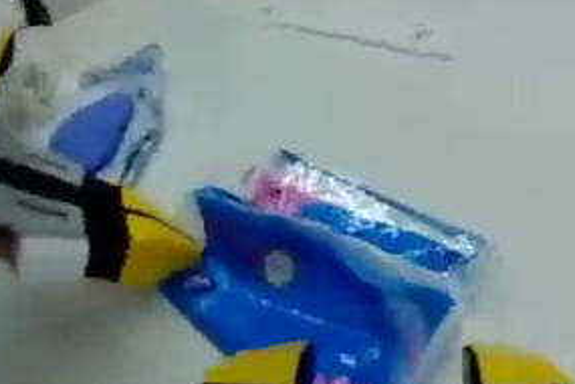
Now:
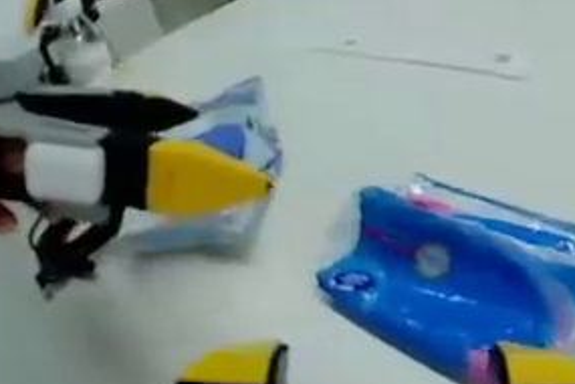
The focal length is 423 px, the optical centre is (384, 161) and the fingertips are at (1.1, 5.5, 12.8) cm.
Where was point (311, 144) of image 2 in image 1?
[201, 113]
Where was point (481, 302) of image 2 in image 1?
[326, 319]
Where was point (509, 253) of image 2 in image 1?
[359, 269]
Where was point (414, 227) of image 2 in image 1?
[260, 232]
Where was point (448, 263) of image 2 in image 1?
[294, 273]
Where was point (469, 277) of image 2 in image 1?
[314, 291]
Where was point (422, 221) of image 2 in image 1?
[269, 226]
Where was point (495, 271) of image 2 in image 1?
[343, 287]
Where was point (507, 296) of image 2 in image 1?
[354, 315]
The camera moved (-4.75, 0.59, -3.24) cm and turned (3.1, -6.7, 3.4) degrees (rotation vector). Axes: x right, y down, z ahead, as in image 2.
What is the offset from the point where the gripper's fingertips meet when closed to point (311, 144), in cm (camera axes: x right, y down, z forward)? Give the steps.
Same point in image 1: (201, 113)
Lens distortion: too large to triangulate
Depth by eye ~ 35.2 cm
Right of the camera = (x - centre x) * depth / focal length = (311 - 384) * 35.2 / 423 = -6.1 cm
Down from the camera = (y - centre y) * depth / focal length = (144 - 161) * 35.2 / 423 = -1.4 cm
From the fingertips = (right, down, depth) - fingertips = (-6.1, -1.4, 35.2) - (1.1, 5.5, 12.8) = (-7.2, -6.9, 22.4) cm
Would closing now pinch that exact spot? no
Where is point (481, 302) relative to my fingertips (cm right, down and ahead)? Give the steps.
Same point in image 1: (326, 319)
Lens distortion: too large to triangulate
Depth by eye ~ 19.5 cm
Right of the camera ~ 4.7 cm
Down from the camera ~ 6.9 cm
From the fingertips = (right, down, depth) - fingertips = (4.7, 6.9, 19.5) - (1.1, 5.5, 12.8) = (3.6, 1.4, 6.7) cm
Would closing now pinch that exact spot? no
